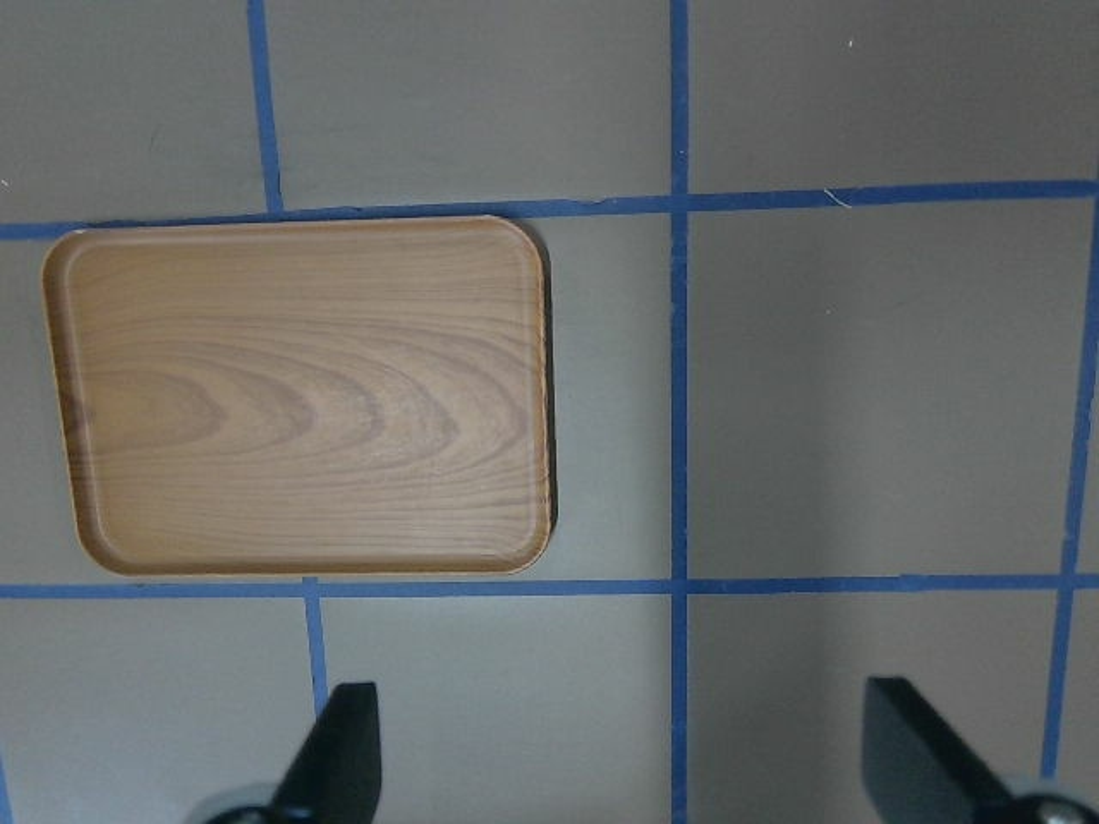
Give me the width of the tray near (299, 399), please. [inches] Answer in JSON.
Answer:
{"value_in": 12.3}
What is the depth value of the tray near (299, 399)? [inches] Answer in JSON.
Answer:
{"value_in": 19.8}
